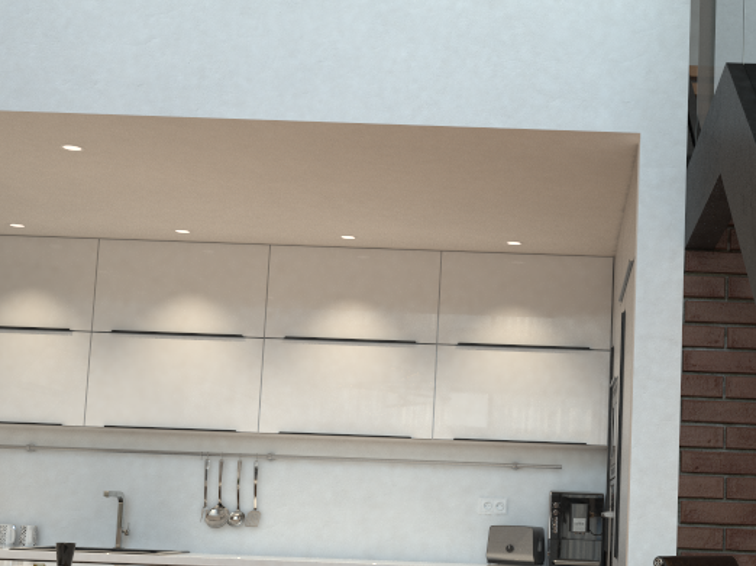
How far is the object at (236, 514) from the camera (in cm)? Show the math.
Endpoints: (239, 458), (239, 526)
True size ~ 34.8 cm
Size in pixels = 526 - 458 = 68 px
Focal length ~ 1280 px
Distance = focal length * true size / size in pixels = 1280 * 34.8 / 68 = 655.1 cm
